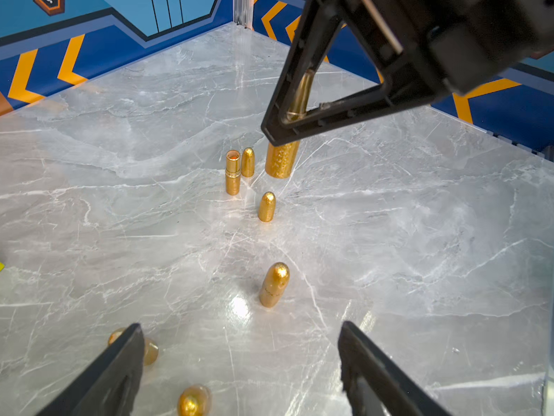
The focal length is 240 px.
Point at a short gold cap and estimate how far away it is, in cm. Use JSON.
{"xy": [267, 206], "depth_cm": 27.3}
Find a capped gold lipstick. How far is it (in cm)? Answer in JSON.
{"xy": [274, 284], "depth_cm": 18.9}
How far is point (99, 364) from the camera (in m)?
0.071
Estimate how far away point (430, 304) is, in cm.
24.4
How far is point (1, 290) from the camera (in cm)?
23.2
